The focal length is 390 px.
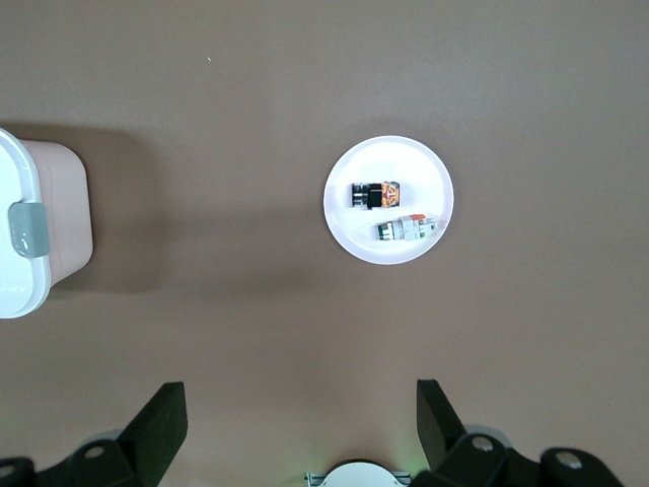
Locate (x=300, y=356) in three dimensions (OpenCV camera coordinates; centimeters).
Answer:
(-4.3, 18.4, 64.7)

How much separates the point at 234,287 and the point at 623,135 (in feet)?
1.98

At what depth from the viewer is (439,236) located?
0.57 metres

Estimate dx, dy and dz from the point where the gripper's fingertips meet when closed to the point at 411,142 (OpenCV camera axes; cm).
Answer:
(12.8, -20.3, 38.3)

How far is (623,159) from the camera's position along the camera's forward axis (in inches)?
21.50

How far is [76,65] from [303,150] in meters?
0.35

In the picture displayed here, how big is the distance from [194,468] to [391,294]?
490 millimetres

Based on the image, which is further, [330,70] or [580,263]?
[580,263]

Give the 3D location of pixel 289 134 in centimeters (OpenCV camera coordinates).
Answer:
(-5.4, -15.9, 56.3)

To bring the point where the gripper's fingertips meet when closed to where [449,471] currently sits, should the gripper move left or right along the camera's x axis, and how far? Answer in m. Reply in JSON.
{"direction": "right", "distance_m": 0.040}

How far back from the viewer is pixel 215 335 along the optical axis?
0.65 metres

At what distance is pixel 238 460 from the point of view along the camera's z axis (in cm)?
70.4

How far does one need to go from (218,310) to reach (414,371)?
1.097ft

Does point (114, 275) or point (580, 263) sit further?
point (114, 275)

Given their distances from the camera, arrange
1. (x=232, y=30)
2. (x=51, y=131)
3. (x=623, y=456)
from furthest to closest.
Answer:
(x=623, y=456) > (x=51, y=131) > (x=232, y=30)

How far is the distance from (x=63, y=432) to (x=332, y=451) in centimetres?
49.2

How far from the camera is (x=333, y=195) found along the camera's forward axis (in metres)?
0.57

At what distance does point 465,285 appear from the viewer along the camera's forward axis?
1.976 feet

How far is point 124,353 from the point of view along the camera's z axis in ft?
2.18

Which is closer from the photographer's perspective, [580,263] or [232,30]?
[232,30]

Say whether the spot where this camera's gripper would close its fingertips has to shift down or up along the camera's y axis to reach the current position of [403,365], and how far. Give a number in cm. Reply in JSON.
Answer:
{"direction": "down", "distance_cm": 13.7}

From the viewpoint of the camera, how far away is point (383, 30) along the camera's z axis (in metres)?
0.52

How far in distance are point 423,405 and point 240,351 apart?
553 millimetres

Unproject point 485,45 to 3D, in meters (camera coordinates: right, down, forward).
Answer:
(0.212, -0.268, 0.522)

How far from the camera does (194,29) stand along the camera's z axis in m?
0.54

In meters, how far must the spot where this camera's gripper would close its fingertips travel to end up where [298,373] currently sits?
0.52

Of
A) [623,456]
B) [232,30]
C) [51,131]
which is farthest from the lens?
[623,456]
